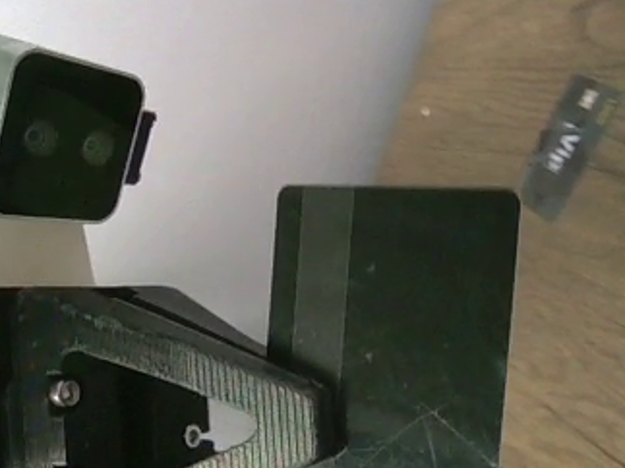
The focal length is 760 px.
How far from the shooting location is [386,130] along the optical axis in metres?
0.773

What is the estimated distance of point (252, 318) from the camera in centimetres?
76.9

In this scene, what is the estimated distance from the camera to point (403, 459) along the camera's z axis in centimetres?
14.5

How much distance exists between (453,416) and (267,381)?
0.127 ft

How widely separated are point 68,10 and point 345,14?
25.5 cm

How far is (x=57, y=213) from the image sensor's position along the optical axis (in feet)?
0.646

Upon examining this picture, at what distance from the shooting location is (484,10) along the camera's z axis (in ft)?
2.003

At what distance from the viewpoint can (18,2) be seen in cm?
64.1

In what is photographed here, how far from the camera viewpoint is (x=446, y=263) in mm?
140

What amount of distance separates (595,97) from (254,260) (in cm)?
38.7

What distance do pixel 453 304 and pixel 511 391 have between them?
0.342 metres

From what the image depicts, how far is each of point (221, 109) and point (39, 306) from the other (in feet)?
1.833

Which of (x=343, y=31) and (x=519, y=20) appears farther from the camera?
(x=343, y=31)

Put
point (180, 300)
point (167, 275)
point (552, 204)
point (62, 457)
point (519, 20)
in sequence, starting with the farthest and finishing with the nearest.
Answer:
point (167, 275) > point (519, 20) > point (552, 204) > point (180, 300) > point (62, 457)

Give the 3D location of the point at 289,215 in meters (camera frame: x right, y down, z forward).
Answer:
(-0.005, -0.004, 0.162)

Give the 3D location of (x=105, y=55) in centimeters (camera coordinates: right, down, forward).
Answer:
(-18.4, -15.8, 67.2)

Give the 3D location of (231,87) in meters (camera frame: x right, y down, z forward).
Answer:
(-0.076, -0.136, 0.715)

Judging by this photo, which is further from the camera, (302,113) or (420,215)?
(302,113)

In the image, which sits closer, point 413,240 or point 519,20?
point 413,240

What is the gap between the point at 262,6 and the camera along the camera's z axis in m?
0.710

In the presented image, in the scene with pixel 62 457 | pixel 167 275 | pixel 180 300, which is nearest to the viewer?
pixel 62 457

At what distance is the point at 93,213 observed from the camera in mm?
207

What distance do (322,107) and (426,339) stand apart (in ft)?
2.039
